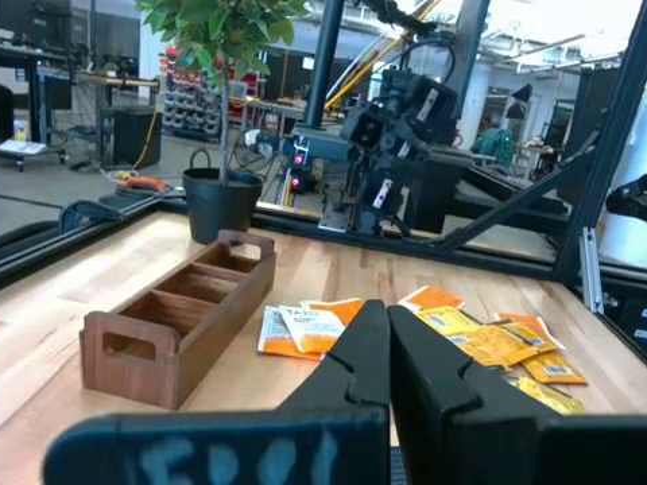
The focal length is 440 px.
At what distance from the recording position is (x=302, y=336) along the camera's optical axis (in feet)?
1.239

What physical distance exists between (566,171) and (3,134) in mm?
3741

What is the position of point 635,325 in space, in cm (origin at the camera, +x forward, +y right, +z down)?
(70.5, 53.3, 14.2)

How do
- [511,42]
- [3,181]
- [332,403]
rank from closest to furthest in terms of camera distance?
[332,403], [3,181], [511,42]

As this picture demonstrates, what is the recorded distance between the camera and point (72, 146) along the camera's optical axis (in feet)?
11.396

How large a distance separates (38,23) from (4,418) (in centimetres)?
358.8

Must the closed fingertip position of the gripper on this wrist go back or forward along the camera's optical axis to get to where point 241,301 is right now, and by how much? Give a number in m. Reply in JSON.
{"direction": "forward", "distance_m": 0.267}

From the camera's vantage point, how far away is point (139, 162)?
330.2 cm

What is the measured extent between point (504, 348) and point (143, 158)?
11.075 feet

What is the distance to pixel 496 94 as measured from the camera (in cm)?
329.3

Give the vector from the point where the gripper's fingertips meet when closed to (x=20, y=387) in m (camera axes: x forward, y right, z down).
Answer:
(0.182, -0.211, 0.073)

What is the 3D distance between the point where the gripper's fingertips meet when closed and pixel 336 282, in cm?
37.5

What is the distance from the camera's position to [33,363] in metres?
0.312

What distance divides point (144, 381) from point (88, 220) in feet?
1.078

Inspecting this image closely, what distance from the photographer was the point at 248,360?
1.145 feet

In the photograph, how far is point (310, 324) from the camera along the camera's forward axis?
397 mm

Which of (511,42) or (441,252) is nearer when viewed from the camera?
(441,252)

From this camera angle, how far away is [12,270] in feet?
1.307

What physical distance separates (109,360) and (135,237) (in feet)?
0.790

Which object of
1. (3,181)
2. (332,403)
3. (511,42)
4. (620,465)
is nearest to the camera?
(620,465)

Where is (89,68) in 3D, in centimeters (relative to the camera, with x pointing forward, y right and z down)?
(320.5, -166.1, -124.3)

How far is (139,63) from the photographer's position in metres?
3.376

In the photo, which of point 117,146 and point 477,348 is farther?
point 117,146

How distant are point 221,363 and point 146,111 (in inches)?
131.08

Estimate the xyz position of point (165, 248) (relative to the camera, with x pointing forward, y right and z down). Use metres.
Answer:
(0.503, -0.178, 0.007)

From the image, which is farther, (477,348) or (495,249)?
(495,249)

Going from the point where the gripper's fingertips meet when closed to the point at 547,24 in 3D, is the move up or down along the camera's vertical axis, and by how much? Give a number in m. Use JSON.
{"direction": "up", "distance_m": 1.586}
